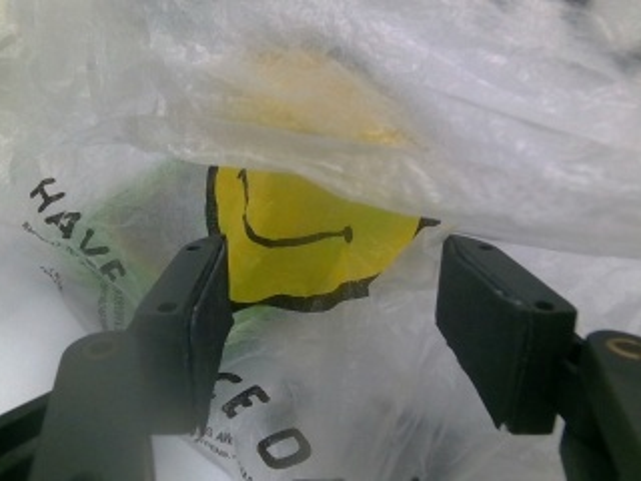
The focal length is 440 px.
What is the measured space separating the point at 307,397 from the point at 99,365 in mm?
110

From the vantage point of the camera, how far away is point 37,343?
0.19m

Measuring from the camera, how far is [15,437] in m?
0.06

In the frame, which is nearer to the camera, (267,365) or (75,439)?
(75,439)

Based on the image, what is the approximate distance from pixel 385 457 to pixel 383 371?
2.9 cm

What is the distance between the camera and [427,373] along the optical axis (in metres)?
0.17

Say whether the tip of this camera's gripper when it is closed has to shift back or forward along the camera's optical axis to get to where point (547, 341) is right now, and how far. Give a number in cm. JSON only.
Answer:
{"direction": "back", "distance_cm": 4.1}

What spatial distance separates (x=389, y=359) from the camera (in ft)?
0.55

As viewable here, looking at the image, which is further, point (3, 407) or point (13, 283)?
point (13, 283)

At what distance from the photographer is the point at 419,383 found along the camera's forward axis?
0.17 m

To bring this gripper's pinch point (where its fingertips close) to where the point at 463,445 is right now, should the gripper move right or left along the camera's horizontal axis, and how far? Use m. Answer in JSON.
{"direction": "right", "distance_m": 0.047}

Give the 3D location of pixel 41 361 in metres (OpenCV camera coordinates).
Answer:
(-0.120, 0.052, 0.180)

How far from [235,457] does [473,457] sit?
0.08 metres

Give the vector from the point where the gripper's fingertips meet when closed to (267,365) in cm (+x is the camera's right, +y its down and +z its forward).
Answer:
(-2.2, 4.1, 5.0)

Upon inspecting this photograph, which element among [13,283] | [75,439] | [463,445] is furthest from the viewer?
[13,283]

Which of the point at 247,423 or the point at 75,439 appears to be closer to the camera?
the point at 75,439

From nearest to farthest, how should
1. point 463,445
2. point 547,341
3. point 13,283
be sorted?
point 547,341 → point 463,445 → point 13,283

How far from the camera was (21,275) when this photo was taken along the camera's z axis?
210 millimetres

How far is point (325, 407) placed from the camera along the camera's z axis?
6.32 inches

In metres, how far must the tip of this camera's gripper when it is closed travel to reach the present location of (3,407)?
0.15

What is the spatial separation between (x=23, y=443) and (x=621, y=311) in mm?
197

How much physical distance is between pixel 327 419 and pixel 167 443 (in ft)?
0.20

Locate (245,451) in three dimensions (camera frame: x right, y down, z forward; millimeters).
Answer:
(-27, 75, 152)

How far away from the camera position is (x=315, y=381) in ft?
0.54

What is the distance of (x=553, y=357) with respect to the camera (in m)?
0.07

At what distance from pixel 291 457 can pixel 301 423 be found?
0.01 metres

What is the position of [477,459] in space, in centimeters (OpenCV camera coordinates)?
(5.2, 7.3, 14.7)
